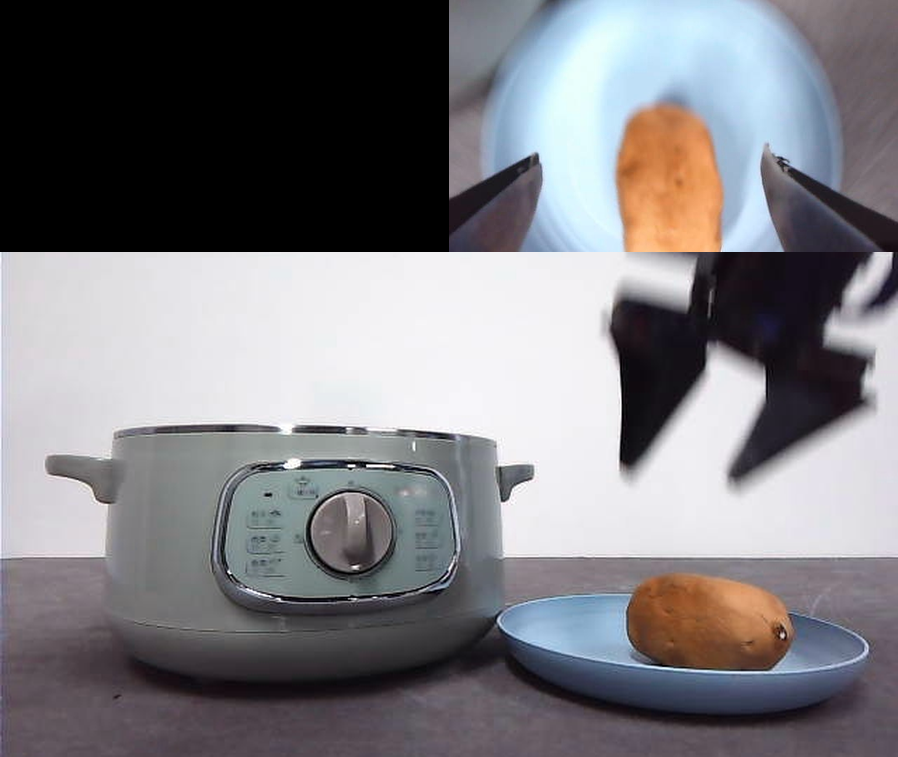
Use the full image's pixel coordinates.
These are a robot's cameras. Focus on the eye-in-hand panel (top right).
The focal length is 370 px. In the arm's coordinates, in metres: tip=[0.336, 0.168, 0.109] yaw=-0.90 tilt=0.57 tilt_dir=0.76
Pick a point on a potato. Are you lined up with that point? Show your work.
Potato: pixel (669, 193)
Where the gripper would land: (657, 164)
Gap right in the image: about 0.006 m
Gap up in the image: about -0.013 m
Image right, in the arm's axes = (cos(yaw), sin(yaw)) = (cos(-0.90), sin(-0.90)) = (0.622, -0.783)
Image up, in the arm's axes = (-sin(yaw), cos(yaw)) = (0.783, 0.622)
Move = gap right * image right + gap up * image up = 0.006 * (0.622, -0.783) + (-0.013) * (0.783, 0.622) = (-0.006, -0.013) m
Target = tip + move = (0.336, 0.168) + (-0.006, -0.013) = (0.330, 0.155) m
Length of the move = sqrt((-0.006)^2 + (-0.013)^2) = 0.014 m
Lined up (within 0.02 m)? 0.014 < 0.02, so yes
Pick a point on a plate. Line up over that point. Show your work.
Plate: pixel (589, 101)
Where the gripper would land: (657, 164)
Gap right in the image: about -0.044 m
Gap up in the image: about 0.039 m
Image right, in the arm's axes = (cos(yaw), sin(yaw)) = (cos(-0.90), sin(-0.90)) = (0.622, -0.783)
Image up, in the arm's axes = (-sin(yaw), cos(yaw)) = (0.783, 0.622)
Move = gap right * image right + gap up * image up = -0.044 * (0.622, -0.783) + 0.039 * (0.783, 0.622) = (0.003, 0.059) m
Target = tip + move = (0.336, 0.168) + (0.003, 0.059) = (0.339, 0.227) m
Length of the move = sqrt(0.003^2 + 0.059^2) = 0.059 m
Already lined up (within 0.02 m)? 0.059 >= 0.02, so no
